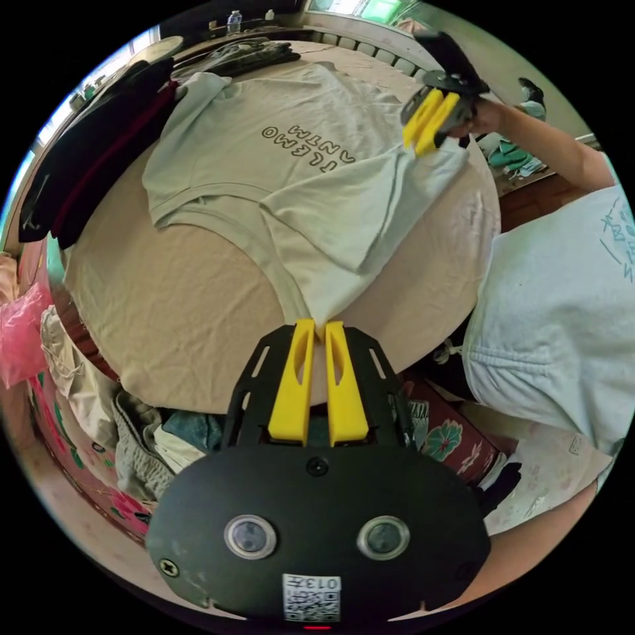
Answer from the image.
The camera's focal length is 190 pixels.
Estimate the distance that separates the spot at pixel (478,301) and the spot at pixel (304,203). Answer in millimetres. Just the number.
320

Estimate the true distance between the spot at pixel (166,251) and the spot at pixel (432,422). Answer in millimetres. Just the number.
585

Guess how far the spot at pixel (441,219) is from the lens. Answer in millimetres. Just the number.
239

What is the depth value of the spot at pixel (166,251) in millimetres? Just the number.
165

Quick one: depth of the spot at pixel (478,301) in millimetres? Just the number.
257

